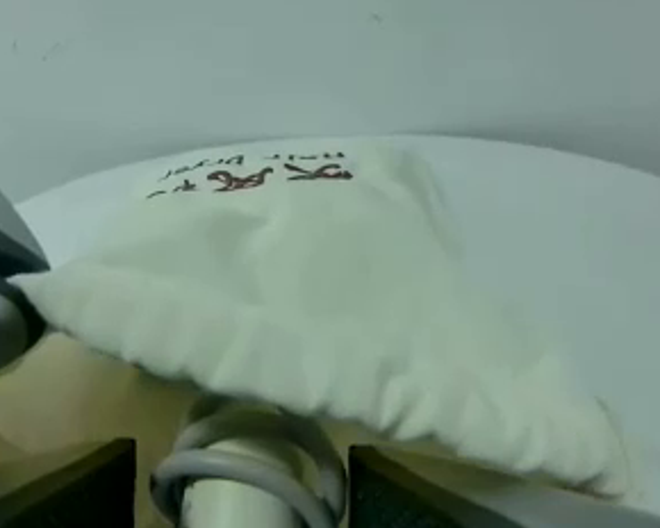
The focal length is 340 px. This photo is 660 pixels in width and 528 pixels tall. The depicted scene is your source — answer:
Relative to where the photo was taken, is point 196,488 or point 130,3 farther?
point 130,3

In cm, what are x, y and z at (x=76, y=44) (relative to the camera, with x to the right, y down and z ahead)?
(-31.6, -30.2, 32.9)

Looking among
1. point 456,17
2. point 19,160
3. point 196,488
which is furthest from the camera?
point 19,160

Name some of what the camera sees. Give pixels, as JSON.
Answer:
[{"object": "bag", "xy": [317, 285]}]

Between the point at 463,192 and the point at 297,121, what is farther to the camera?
the point at 297,121

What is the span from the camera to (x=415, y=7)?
300mm

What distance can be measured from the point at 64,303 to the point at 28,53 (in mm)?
560

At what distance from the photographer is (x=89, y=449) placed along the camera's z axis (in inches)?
2.59

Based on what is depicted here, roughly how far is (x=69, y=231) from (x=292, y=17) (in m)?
0.32

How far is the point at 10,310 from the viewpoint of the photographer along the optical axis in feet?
0.18

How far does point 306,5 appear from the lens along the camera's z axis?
0.31 metres

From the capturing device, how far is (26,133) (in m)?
0.41

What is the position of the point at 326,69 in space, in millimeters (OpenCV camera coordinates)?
(3, -208, 346)

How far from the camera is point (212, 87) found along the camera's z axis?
0.37 metres

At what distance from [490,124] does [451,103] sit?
4.8cm

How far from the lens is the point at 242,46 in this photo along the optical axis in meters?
0.34

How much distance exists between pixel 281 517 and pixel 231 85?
41.1 cm

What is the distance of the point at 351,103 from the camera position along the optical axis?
367mm
